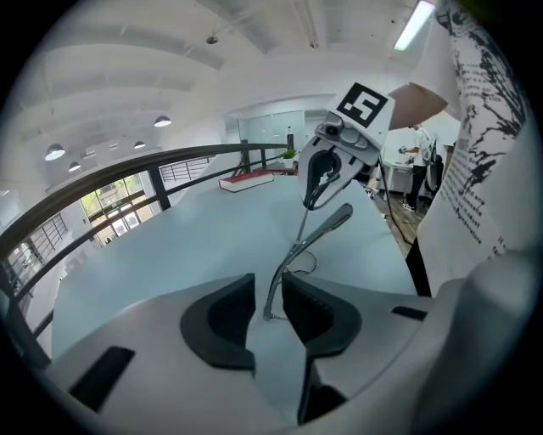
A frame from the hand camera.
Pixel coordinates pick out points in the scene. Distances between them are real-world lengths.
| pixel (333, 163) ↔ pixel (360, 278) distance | 19 centimeters |
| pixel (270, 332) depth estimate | 12 centimeters |
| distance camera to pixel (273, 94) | 289 centimeters |
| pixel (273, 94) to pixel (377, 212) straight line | 429 centimeters |
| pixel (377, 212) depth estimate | 33 centimeters |
